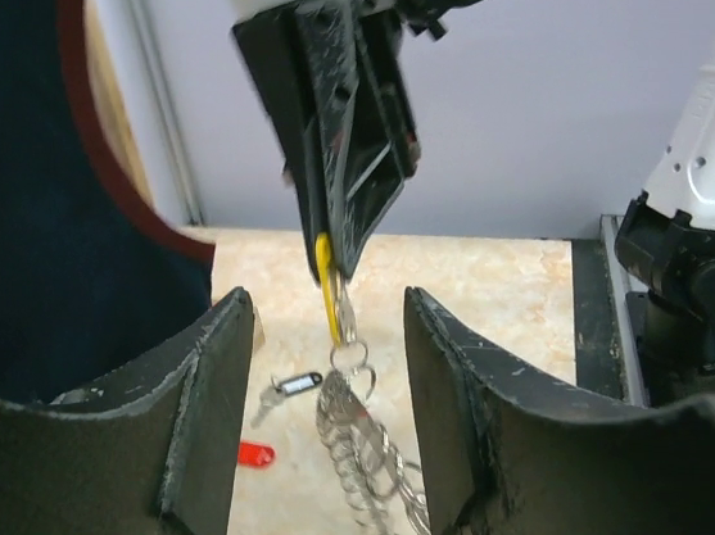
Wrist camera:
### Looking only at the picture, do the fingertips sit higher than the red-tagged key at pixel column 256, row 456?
Yes

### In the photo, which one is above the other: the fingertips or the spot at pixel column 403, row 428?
The fingertips

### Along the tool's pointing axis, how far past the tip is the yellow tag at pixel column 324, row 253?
Approx. 0.048 metres

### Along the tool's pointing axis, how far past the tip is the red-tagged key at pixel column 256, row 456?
Approx. 0.050 metres

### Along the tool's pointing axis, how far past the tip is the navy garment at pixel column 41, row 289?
Approx. 0.121 metres

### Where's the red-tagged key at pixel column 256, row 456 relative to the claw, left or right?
Left

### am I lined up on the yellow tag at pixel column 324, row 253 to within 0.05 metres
Yes

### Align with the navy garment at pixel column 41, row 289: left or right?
Left

